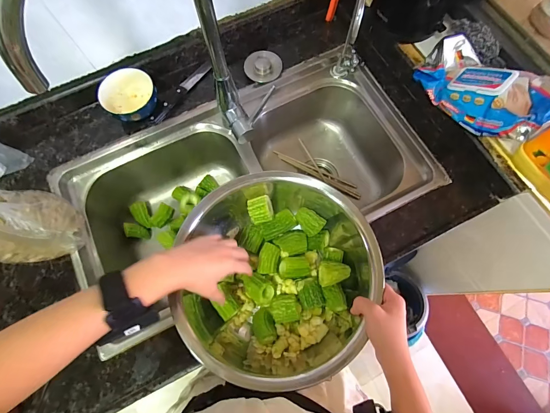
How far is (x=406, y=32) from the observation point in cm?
58.9

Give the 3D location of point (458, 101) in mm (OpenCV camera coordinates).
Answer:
(353, -202, 562)

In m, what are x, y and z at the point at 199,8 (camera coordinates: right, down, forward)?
(-0.098, -0.258, 0.380)

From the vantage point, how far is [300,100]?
0.759 metres

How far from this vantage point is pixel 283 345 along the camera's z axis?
1.503 ft

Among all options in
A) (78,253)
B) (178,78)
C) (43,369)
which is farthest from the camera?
(178,78)

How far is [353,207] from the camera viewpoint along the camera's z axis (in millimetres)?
462

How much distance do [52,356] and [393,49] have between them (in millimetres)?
762

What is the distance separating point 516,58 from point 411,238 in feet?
1.306

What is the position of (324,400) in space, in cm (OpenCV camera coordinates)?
(6.5, 25.8, 38.8)

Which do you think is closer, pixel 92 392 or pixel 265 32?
pixel 92 392

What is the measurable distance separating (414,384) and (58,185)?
0.686 m

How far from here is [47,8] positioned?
1.531ft

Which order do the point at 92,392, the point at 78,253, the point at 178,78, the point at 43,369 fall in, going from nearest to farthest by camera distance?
the point at 43,369 → the point at 92,392 → the point at 78,253 → the point at 178,78

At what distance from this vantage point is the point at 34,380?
25.1 centimetres

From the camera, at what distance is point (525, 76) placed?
1.686ft

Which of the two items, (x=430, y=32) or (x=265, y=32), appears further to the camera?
(x=265, y=32)

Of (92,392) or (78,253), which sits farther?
(78,253)

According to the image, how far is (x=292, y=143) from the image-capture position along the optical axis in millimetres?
793

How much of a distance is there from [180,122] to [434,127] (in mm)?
541

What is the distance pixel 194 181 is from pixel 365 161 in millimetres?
450

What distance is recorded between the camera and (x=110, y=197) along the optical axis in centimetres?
65.0

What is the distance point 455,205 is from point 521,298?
113.8cm
